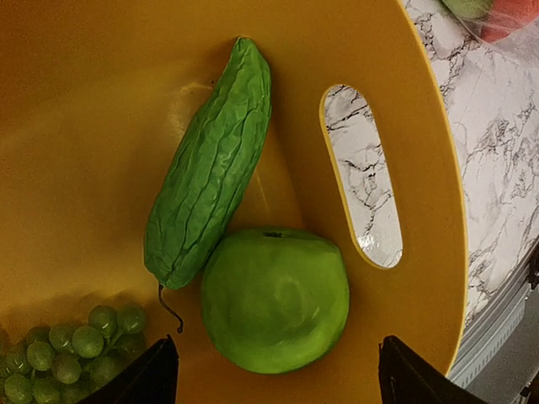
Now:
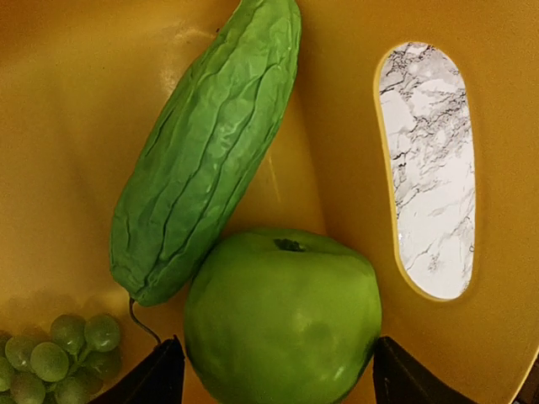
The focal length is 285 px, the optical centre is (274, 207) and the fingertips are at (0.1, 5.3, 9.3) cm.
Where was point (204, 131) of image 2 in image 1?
[209, 158]
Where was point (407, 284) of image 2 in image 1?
[362, 258]
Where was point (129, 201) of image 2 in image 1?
[160, 209]
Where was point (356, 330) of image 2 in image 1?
[324, 291]
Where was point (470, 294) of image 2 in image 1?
[404, 261]
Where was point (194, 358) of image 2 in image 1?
[208, 322]
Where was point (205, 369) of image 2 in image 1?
[216, 328]
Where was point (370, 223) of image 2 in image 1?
[333, 217]
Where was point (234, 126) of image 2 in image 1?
[229, 154]
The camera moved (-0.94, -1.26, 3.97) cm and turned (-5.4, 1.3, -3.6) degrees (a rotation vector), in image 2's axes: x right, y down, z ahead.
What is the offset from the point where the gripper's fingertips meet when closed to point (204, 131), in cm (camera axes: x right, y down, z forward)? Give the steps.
Same point in image 1: (209, 158)
Lens distortion: small
With the camera's turn undone = (209, 158) rotated by (5.4, -1.3, 3.6) degrees = (205, 125)
Shift in y = 125 − 131 = -6 px, too small to triangulate
Depth ≈ 7.8 cm
Right of the camera = (x − centre x) × depth ÷ focal length = (204 − 274) × 7.8 ÷ 285 = -1.9 cm
Down from the camera = (y − centre y) × depth ÷ focal length = (131 − 207) × 7.8 ÷ 285 = -2.1 cm
Offset = (right, down, depth) − fingertips = (-1.9, -2.1, 7.8) − (0.1, 5.3, 9.3) = (-2.0, -7.4, -1.5) cm
If I closed now, would that point be between the fingertips? no
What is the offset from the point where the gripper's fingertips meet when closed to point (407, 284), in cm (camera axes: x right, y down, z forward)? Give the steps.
Same point in image 1: (362, 258)
Lens distortion: too large to triangulate
Depth ≈ 9.6 cm
Right of the camera ≈ 4.9 cm
Down from the camera ≈ 2.9 cm
Offset = (right, down, depth) − fingertips = (4.9, 2.9, 9.6) − (0.1, 5.3, 9.3) = (4.8, -2.4, 0.3) cm
If I closed now, would that point be between the fingertips? no
